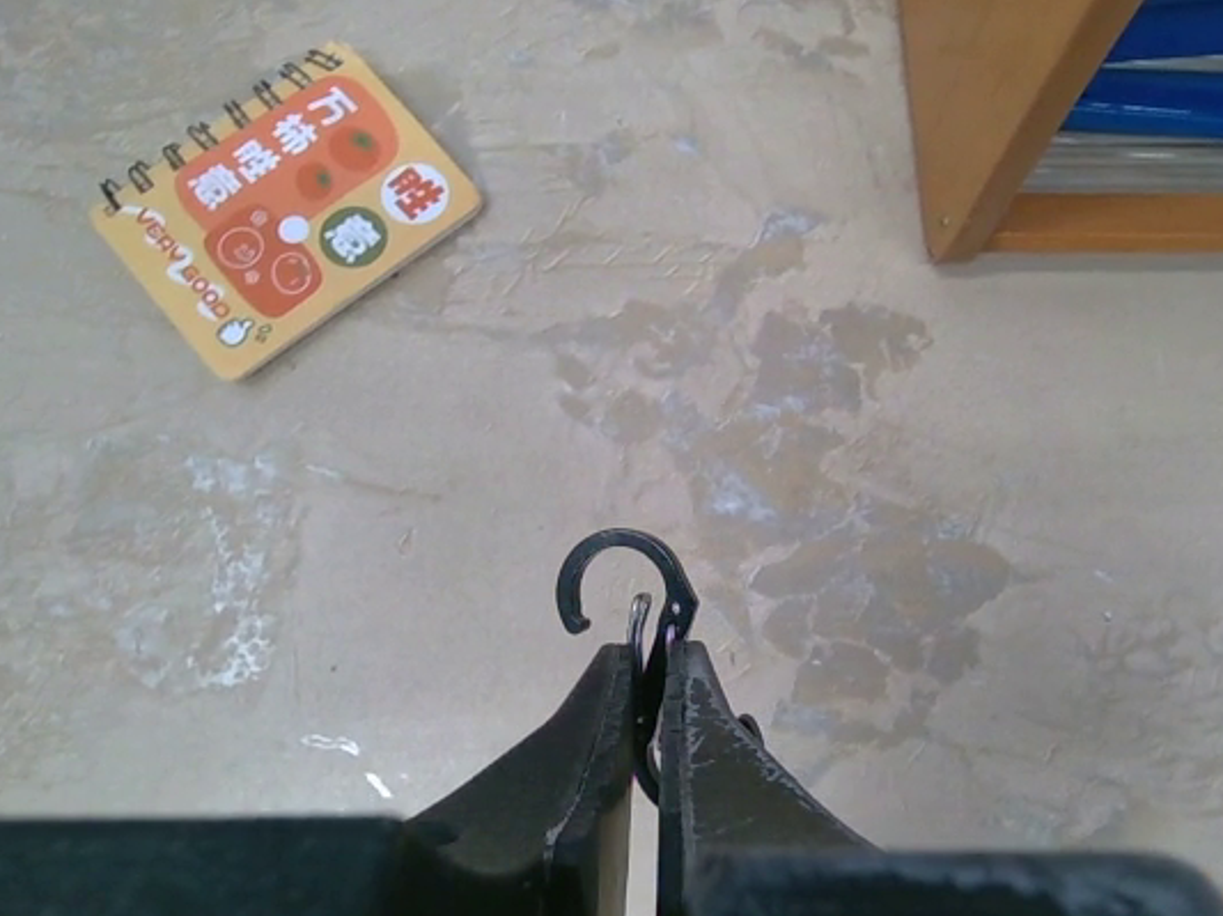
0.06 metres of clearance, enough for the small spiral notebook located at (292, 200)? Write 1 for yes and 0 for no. 0
